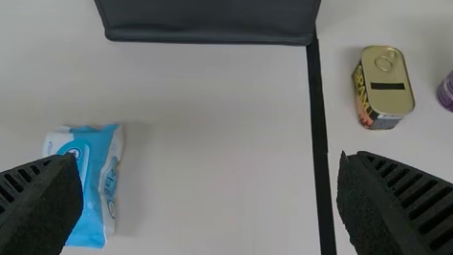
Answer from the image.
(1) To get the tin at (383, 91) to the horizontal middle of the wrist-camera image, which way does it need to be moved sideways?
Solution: left
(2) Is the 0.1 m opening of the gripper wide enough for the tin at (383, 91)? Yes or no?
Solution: yes
